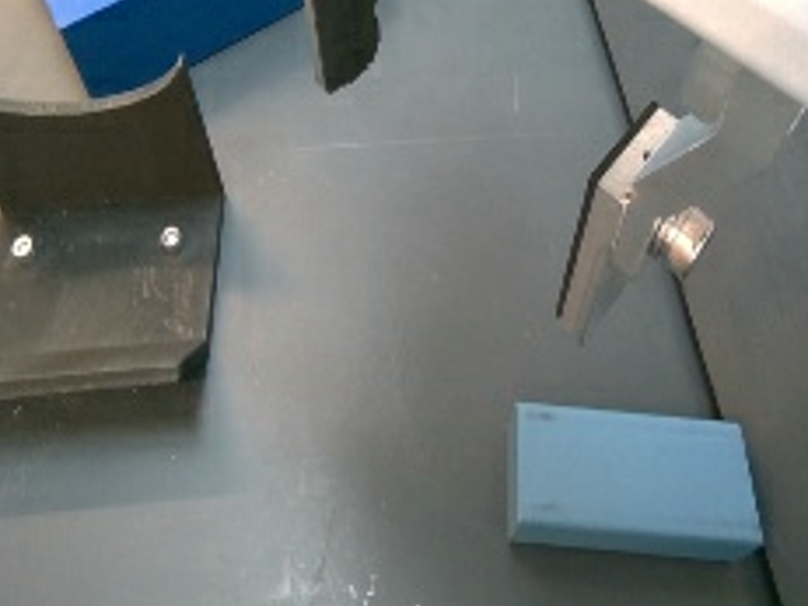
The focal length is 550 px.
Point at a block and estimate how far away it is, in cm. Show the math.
Position in the image: (599, 481)
Endpoints: (511, 472), (752, 494)
Size in the image = sqrt((752 - 511)^2 + (494 - 472)^2) = 242 px
Real size ≈ 10.2 cm
Distance from the camera = focal length * real size / size in the image = 550 * 10.2 / 242 = 23.2 cm
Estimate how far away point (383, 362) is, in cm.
27.6
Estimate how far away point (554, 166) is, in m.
0.335
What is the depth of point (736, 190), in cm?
28.2
